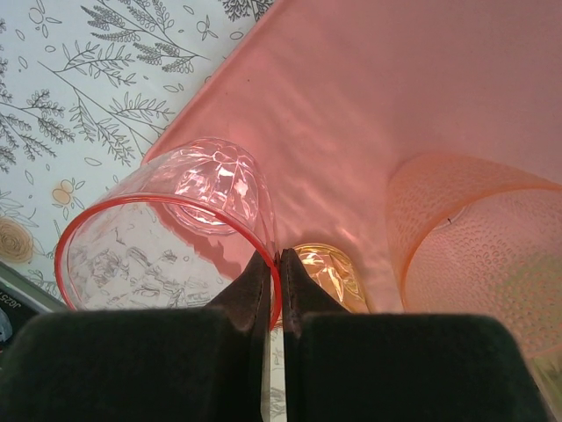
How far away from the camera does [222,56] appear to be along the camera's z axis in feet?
0.652

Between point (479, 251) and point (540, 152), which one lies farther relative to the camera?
point (479, 251)

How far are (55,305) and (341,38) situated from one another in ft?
0.978

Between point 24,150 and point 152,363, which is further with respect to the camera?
point 24,150

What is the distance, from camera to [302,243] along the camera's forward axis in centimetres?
23.7

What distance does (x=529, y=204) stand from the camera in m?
0.213

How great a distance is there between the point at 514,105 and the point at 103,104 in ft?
0.800

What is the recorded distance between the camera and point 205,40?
196 millimetres

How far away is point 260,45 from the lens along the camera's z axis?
19.1 centimetres

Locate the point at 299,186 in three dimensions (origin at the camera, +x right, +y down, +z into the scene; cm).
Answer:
(1.1, -1.5, 22.1)

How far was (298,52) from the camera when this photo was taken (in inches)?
7.51

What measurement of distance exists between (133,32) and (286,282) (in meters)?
0.179

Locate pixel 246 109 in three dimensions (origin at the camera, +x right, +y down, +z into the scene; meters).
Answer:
(-0.022, -0.059, 0.205)

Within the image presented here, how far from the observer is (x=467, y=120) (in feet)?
0.647

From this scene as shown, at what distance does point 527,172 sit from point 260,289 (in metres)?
0.190

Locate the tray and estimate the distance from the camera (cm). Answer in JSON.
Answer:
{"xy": [369, 105], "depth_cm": 19.9}

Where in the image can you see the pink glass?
[167,220]

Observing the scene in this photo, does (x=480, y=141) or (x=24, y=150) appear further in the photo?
(x=24, y=150)

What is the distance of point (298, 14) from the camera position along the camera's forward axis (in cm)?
18.3
